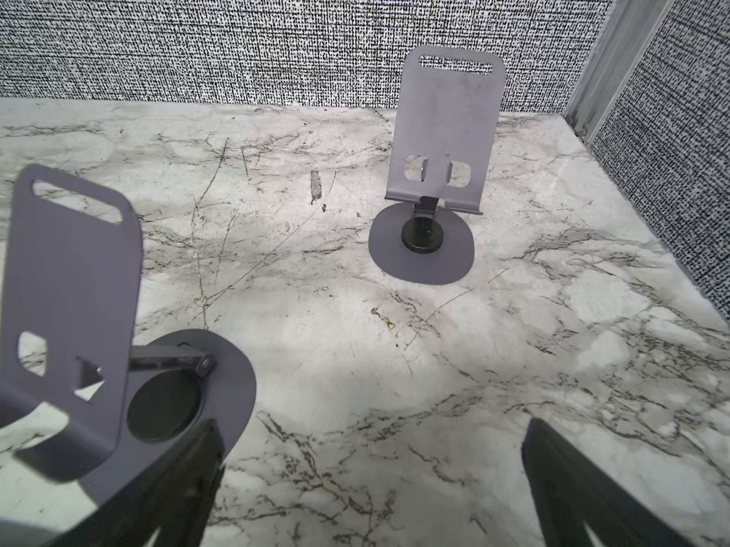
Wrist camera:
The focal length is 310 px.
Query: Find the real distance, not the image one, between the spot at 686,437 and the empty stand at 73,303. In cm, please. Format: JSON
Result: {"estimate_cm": 27.9}
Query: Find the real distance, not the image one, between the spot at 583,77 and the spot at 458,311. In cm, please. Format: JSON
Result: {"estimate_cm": 32.9}
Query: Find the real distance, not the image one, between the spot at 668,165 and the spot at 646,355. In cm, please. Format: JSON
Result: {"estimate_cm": 23.8}
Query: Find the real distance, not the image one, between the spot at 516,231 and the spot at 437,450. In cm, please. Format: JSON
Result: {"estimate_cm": 17.2}
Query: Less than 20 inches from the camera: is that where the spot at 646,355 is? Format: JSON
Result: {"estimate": true}
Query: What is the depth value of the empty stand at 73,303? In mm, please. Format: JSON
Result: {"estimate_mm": 106}
